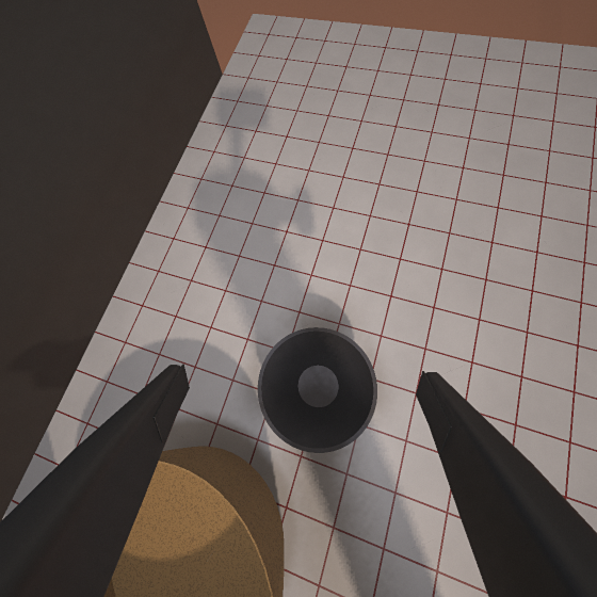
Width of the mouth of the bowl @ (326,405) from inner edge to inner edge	99 millimeters
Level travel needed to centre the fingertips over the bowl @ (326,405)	5 millimeters
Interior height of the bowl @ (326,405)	43 millimeters
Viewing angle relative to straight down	17 deg
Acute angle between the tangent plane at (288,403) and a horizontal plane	56 deg
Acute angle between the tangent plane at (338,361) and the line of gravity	34 deg
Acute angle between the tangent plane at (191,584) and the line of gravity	90 deg
